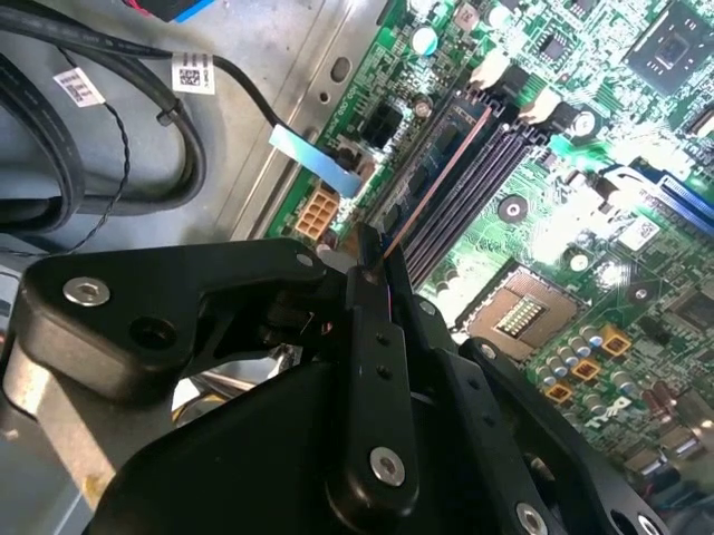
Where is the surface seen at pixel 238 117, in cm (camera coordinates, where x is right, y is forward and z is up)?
(-4.7, 17.5, 6.0)

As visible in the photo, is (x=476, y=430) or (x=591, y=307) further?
(x=591, y=307)

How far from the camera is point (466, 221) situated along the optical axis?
6.81 inches

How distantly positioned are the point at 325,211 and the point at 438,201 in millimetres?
44

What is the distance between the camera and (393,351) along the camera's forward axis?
0.091m

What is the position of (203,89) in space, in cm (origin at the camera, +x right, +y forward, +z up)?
(-5.0, 14.4, 5.8)

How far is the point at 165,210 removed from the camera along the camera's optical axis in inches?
7.42

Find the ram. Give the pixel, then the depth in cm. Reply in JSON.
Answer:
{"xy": [436, 185], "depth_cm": 16.1}

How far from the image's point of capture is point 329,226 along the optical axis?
0.176 meters

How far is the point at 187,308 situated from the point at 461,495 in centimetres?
5.5

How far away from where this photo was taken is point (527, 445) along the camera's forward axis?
96mm

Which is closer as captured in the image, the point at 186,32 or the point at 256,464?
the point at 256,464

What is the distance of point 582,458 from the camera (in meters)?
0.088

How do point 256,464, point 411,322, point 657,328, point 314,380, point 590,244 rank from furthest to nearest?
point 657,328
point 590,244
point 411,322
point 314,380
point 256,464

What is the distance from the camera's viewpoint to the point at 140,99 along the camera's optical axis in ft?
0.562

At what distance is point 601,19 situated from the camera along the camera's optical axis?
143mm

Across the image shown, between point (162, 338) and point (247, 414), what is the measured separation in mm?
19

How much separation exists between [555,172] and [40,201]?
0.660ft
